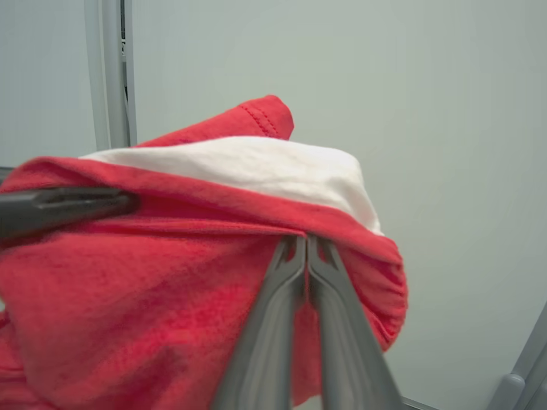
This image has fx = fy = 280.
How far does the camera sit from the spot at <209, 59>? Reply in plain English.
The spot at <209, 59> lies at roughly 60.0 centimeters from the camera.
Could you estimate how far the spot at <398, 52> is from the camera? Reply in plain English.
Along the camera's viewing axis, the spot at <398, 52> is 45.0 centimeters out.
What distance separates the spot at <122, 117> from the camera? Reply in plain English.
Looking through the camera, the spot at <122, 117> is about 69.3 centimeters away.
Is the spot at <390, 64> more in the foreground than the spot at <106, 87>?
Yes
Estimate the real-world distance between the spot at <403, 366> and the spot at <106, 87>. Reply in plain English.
The straight-line distance between the spot at <403, 366> and the spot at <106, 87> is 90.0 centimeters.
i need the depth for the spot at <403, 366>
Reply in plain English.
The depth of the spot at <403, 366> is 59.7 centimeters.
